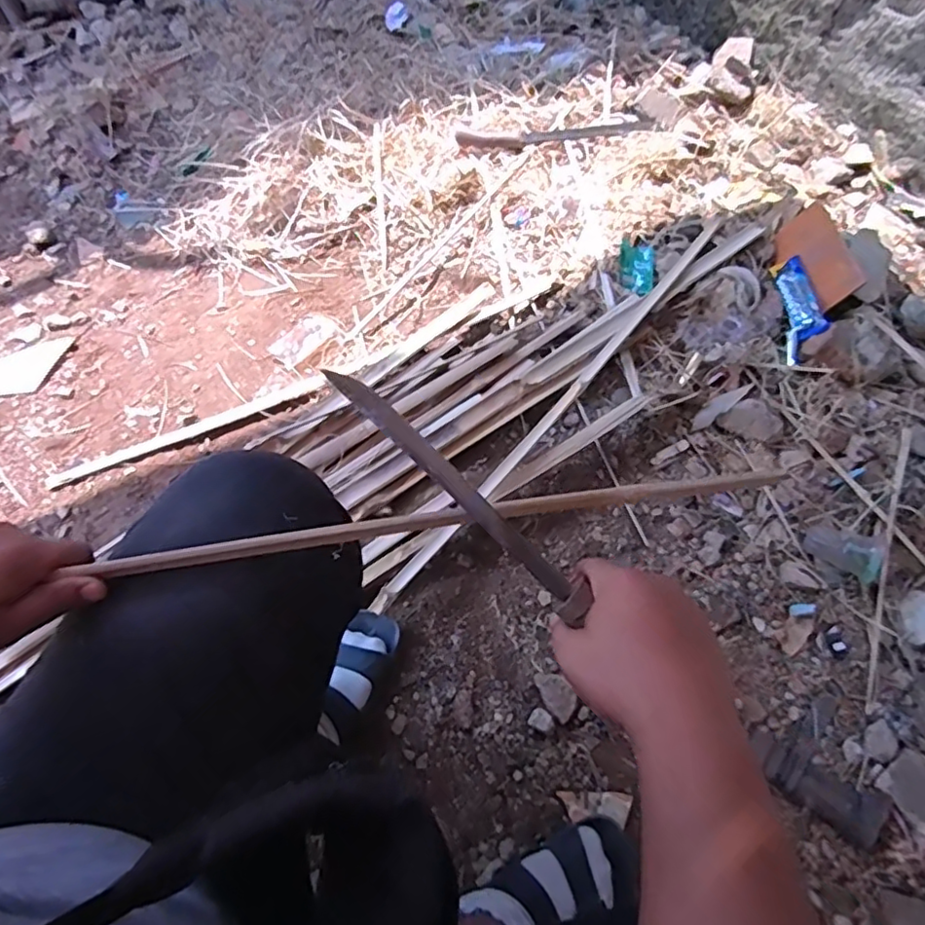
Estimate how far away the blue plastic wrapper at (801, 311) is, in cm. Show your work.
Edges: (785, 262), (800, 363)
Actual size ≈ 16.2 cm
Size in pixels = √((800 − 785)² + (363 − 262)²) = 102 px
Focal length ≈ 600 px
Depth = focal length × actual size ÷ size in pixels = 600 × 16.2 ÷ 102 = 95.3 cm
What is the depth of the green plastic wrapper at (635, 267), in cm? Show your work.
Edges: (638, 242), (638, 295)
Actual size ≈ 9.3 cm
Size in pixels = 295 − 242 = 53 px
Depth = focal length × actual size ÷ size in pixels = 600 × 9.3 ÷ 53 = 105.3 cm
